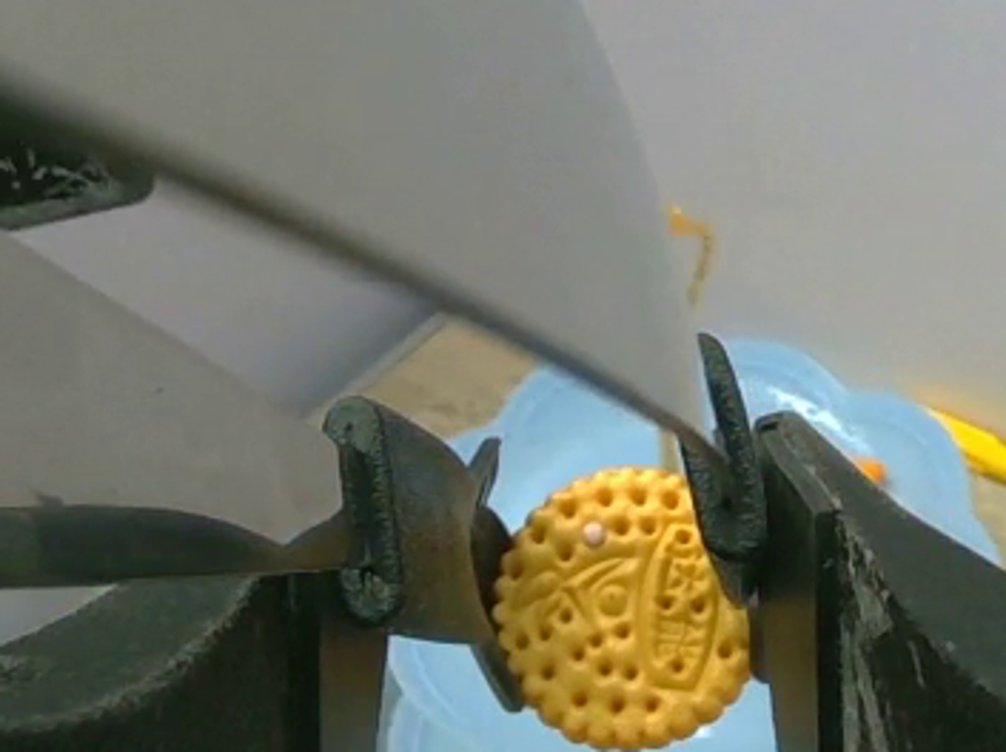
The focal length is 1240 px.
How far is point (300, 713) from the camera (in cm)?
9.3
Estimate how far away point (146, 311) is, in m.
0.656
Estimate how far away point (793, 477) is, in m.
0.118
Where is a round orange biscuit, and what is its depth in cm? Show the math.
Pixel: (622, 622)
Endpoints: (508, 665), (713, 571)
Apparent size = sqrt((713 - 508)^2 + (665 - 571)^2) = 226 px
Physical size ≈ 2.4 cm
Depth = focal length * physical size / apparent size = 1240 * 2.4 / 226 = 13.2 cm
